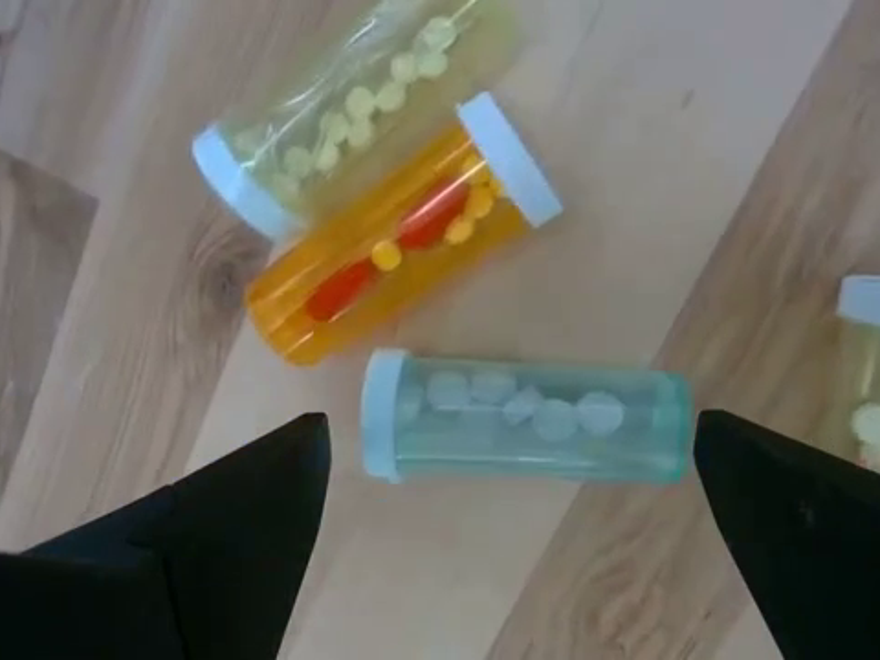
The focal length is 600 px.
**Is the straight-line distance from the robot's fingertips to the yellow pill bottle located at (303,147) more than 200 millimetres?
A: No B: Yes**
A

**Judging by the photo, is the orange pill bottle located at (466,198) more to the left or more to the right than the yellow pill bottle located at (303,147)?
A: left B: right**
B

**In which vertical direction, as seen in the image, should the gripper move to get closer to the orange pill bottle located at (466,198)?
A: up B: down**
A

